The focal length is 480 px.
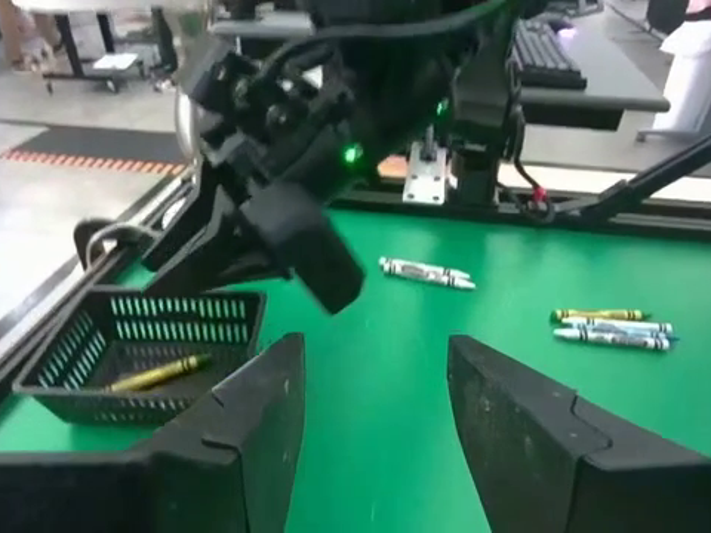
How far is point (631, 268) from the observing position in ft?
1.695

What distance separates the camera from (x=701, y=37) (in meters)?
2.754

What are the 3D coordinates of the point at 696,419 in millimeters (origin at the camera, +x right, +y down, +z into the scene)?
(252, 114, 362)

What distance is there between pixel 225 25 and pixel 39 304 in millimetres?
1450

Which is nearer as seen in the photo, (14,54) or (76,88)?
(76,88)

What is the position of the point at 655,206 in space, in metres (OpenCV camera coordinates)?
(0.359, -0.072, 0.588)

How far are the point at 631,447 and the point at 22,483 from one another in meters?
0.065

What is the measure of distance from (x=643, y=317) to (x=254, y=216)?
0.396m

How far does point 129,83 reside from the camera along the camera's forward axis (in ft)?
13.482

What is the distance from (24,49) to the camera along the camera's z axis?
4.365 meters

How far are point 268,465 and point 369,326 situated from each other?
0.372 meters

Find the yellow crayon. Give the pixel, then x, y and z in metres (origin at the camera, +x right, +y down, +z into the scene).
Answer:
[154,375], at (-0.161, 0.087, 0.375)

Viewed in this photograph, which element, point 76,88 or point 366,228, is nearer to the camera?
point 366,228

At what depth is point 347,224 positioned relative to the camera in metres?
0.584

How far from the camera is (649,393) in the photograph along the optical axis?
0.382 metres

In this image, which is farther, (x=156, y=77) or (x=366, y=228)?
(x=156, y=77)

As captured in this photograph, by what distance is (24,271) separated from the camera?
6.398ft

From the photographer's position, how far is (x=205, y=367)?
0.390 m
